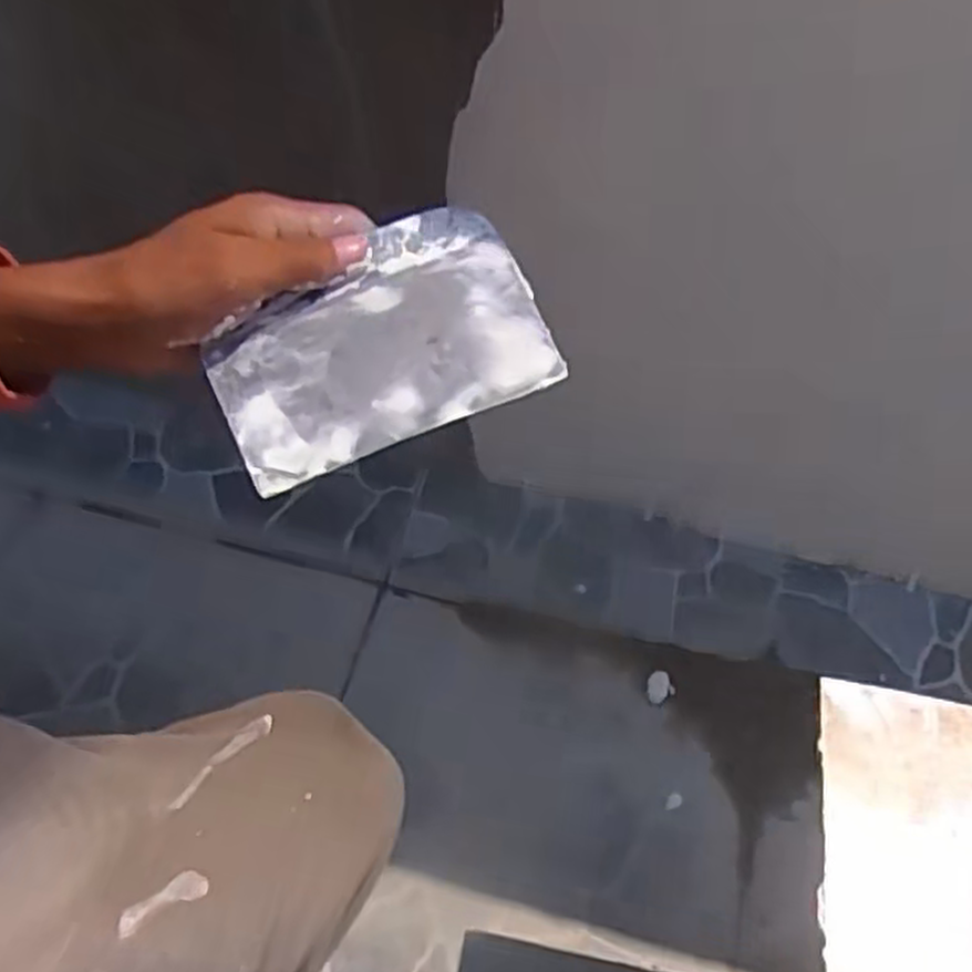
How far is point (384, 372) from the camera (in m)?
0.387
